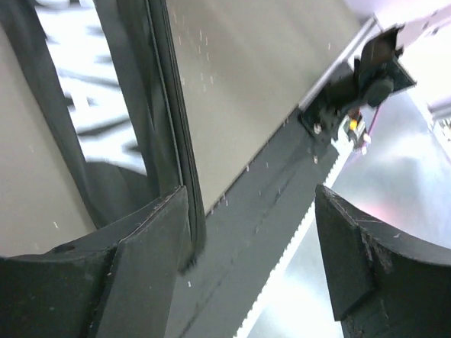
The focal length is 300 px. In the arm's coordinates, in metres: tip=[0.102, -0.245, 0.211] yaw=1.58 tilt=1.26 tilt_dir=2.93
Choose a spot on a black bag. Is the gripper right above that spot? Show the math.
Black bag: pixel (88, 33)
Spot straight below the gripper: (144, 223)
Offset right in the picture ~ -0.083 m
Offset up in the picture ~ 0.151 m
Picture right, in the arm's axes = (cos(yaw), sin(yaw)) = (cos(1.58), sin(1.58)) = (-0.009, 1.000)
Picture up, in the arm's axes = (-sin(yaw), cos(yaw)) = (-1.000, -0.009)
Move = offset right * picture right + offset up * picture up = -0.083 * (-0.009, 1.000) + 0.151 * (-1.000, -0.009) = (-0.150, -0.084) m
Target = tip + move = (0.102, -0.245) + (-0.150, -0.084) = (-0.048, -0.329) m
Length of the move = sqrt((-0.150)**2 + (-0.084)**2) = 0.172 m
Lined up (within 0.02 m)? 0.172 >= 0.02, so no
